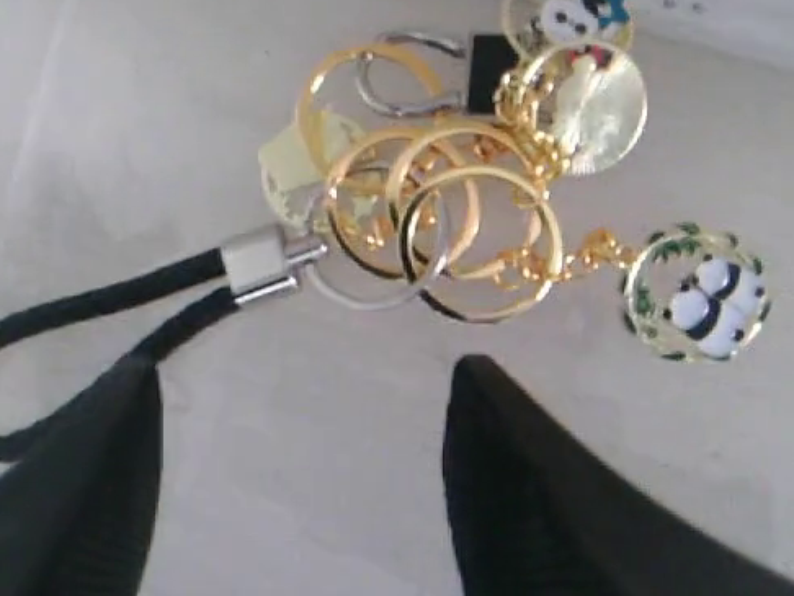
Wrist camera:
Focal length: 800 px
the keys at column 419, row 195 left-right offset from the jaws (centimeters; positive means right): 2
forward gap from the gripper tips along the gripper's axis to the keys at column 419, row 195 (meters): 0.04
